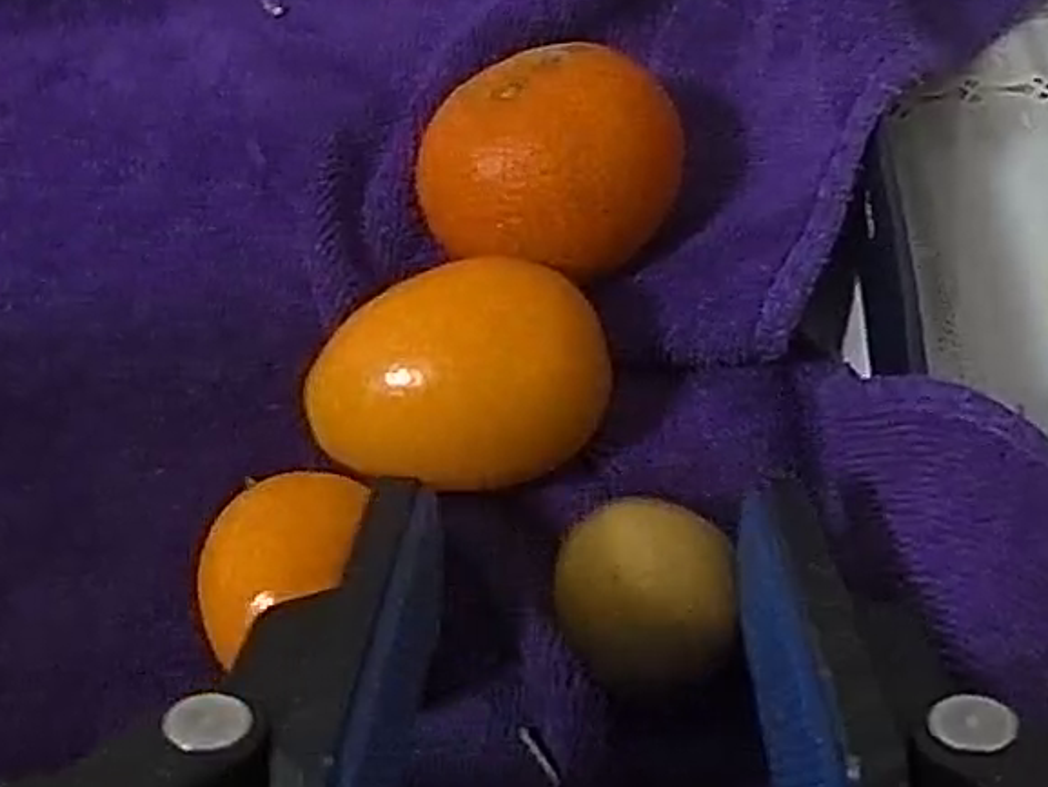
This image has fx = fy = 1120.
To crop this photo so the small yellow-green fruit at pixel (x=649, y=593) is cut out but the kumquat stays in, which side should be trimmed: left or right?
[1] left
[2] right
[2]

Seen from behind a backlit sign showing this photo, does the small yellow-green fruit at pixel (x=649, y=593) appear to the left or right of the kumquat?
[1] right
[2] left
[2]

